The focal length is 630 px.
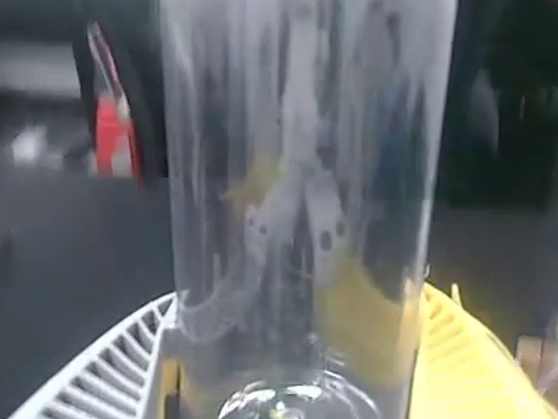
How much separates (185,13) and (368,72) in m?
0.03

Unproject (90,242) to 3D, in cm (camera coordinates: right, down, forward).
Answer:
(-13.9, 2.4, 46.3)

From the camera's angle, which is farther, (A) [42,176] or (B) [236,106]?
(A) [42,176]

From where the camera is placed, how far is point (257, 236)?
9.9cm

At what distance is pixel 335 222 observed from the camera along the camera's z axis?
0.319 ft

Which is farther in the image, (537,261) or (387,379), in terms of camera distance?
(537,261)

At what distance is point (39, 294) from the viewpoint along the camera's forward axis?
415mm

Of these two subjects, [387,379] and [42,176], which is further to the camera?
[42,176]

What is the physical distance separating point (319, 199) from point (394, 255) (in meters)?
0.02

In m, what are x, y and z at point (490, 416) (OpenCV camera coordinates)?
(0.030, 0.030, 0.092)

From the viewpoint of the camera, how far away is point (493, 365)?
10.2cm

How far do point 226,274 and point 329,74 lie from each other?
0.121 ft

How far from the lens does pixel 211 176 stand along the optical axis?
9.8cm

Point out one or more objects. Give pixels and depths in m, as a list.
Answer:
- open bottle [306,174]: 0.094 m

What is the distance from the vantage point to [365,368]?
107 mm

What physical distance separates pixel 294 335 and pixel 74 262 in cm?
36.9

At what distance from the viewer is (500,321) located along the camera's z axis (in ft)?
1.23

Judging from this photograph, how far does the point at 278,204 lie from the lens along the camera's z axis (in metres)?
0.10
